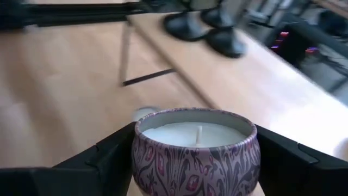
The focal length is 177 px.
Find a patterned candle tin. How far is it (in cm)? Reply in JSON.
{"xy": [194, 149], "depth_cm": 6.2}
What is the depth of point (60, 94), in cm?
31.2
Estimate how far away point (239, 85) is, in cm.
21.9
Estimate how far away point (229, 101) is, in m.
0.194
